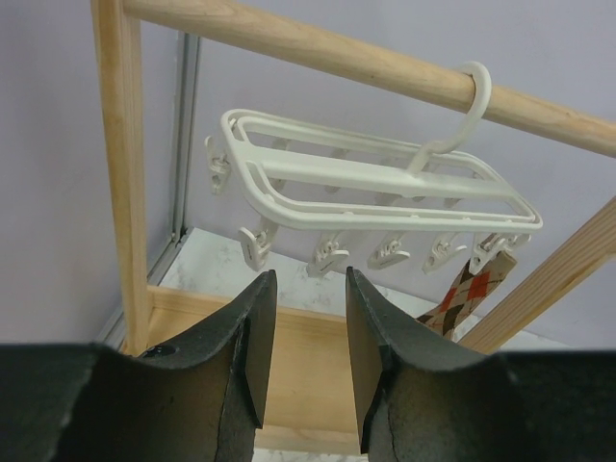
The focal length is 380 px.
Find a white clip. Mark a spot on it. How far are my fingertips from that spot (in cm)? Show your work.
Where the fingertips would meet: pixel (309, 279), depth ≈ 14.9 cm
White clip: pixel (388, 254), depth ≈ 33.4 cm
Forward = object depth − fingertip depth = 33.4 − 14.9 = 18.5 cm
Right of the fingertips ≈ 6.8 cm
Down from the fingertips ≈ 0.1 cm
Distance = √(forward² + right² + down²) = √(18.5² + 6.8² + 0.1²) = 19.7 cm
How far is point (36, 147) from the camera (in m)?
0.372
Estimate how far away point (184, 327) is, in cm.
69.2
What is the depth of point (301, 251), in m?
0.901
